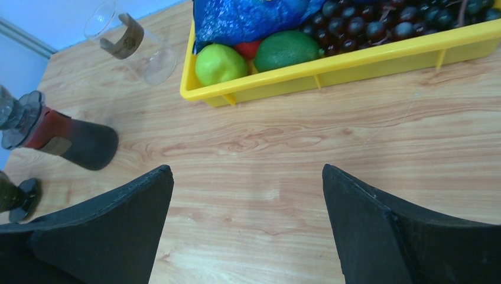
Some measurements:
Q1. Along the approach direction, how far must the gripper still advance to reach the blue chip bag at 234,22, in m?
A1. 0.236 metres.

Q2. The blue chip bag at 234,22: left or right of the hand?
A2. Left.

